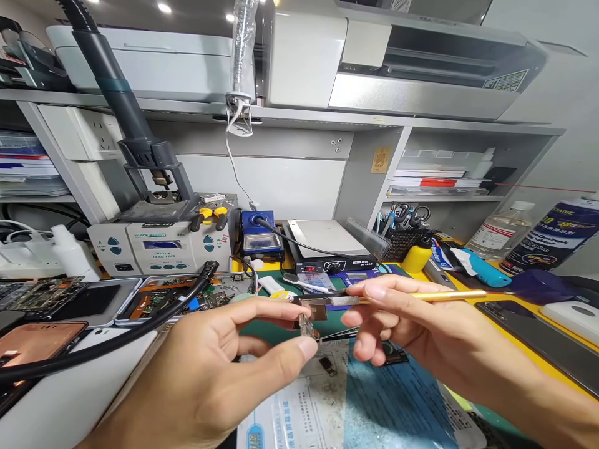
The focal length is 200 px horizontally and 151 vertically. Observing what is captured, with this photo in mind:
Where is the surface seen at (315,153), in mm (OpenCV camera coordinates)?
(39, -238, 508)

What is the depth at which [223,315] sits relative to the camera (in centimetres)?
13.2

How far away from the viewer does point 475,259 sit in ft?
1.379

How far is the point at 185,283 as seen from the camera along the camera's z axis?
1.065 ft

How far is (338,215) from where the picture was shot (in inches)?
23.90

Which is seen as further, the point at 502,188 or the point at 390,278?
the point at 502,188

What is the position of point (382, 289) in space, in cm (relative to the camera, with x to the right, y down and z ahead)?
(6.1, 6.5, 15.4)

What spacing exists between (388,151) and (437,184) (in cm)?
13.7

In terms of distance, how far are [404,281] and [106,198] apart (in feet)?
1.569

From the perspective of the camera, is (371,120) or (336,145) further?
(336,145)

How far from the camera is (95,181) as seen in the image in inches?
12.31

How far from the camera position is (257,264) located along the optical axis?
38.6cm

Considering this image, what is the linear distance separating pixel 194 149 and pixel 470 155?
554 millimetres

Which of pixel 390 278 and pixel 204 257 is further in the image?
pixel 204 257

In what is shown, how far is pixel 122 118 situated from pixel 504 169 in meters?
0.722

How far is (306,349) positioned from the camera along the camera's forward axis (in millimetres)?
125

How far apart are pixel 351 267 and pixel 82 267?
1.493 feet

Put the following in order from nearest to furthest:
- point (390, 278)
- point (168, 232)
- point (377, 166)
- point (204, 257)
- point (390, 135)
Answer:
point (390, 278) < point (168, 232) < point (204, 257) < point (390, 135) < point (377, 166)

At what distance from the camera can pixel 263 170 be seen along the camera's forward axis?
58.8 cm

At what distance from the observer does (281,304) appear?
0.153 m

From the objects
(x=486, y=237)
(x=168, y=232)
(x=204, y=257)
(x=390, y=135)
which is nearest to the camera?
(x=168, y=232)

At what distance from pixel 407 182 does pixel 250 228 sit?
337 millimetres

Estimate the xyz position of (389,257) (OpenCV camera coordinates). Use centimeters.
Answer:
(19.0, 9.4, 44.0)
